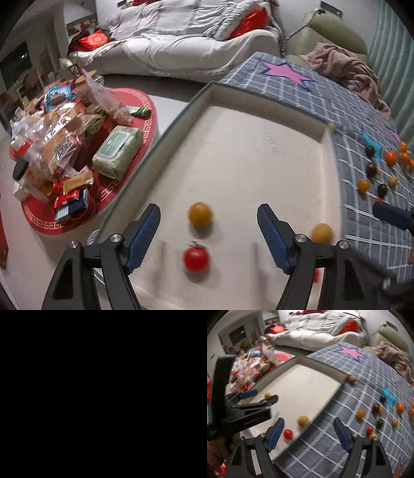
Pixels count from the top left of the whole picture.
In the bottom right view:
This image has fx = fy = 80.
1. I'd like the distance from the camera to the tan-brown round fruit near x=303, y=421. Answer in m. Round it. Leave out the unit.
0.16
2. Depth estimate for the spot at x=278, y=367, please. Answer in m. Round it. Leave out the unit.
0.25
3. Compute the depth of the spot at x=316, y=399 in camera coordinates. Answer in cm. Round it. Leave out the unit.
21
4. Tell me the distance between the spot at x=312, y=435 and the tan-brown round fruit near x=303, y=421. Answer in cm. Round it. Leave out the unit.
4
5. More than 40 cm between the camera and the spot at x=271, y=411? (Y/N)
N
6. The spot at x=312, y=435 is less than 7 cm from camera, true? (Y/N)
N
